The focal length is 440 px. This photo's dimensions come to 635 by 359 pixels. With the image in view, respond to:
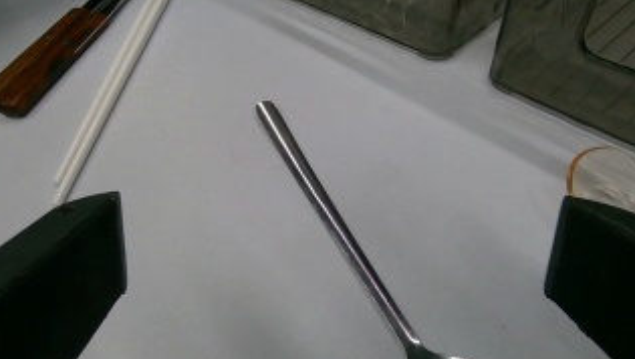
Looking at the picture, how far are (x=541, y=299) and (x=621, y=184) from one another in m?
0.06

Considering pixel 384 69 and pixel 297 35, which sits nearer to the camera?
pixel 384 69

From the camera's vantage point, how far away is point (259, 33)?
0.863 ft

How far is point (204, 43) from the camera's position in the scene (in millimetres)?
262

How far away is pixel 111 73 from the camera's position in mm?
252

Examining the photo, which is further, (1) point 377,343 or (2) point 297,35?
(2) point 297,35

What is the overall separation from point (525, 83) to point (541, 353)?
116 millimetres

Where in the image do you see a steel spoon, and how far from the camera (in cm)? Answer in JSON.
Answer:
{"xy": [333, 218], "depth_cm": 16.9}

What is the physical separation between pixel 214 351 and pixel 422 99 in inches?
5.58

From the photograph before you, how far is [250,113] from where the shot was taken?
215 millimetres

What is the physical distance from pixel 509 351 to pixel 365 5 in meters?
0.18

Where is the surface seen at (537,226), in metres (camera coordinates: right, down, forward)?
(0.077, 0.017, 0.160)

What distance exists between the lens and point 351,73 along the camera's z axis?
0.23 metres

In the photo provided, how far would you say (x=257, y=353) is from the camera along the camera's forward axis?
13.9 centimetres

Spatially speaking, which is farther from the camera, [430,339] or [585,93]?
[585,93]

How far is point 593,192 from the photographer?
0.17 meters

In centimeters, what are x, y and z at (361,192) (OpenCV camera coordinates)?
(1.7, 0.5, 17.7)

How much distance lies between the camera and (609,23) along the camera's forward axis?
229 mm
